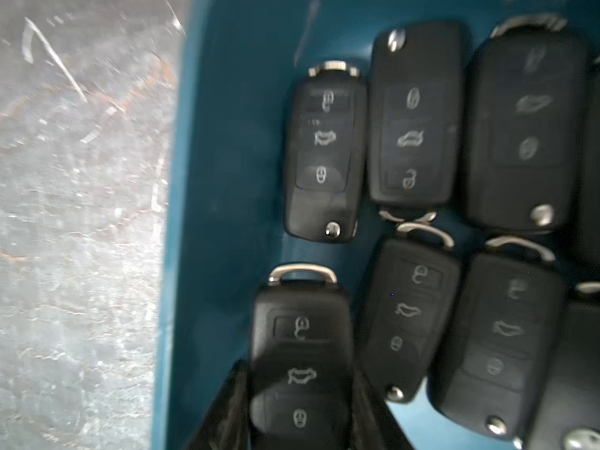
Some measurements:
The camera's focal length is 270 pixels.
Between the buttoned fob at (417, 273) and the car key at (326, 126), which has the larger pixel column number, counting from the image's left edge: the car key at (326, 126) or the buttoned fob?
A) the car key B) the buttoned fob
B) the buttoned fob
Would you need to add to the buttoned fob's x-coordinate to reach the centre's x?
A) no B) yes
A) no
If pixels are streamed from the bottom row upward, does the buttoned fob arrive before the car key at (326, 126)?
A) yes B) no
A) yes
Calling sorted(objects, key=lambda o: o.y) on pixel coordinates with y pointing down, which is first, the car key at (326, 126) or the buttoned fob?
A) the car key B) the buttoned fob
A) the car key
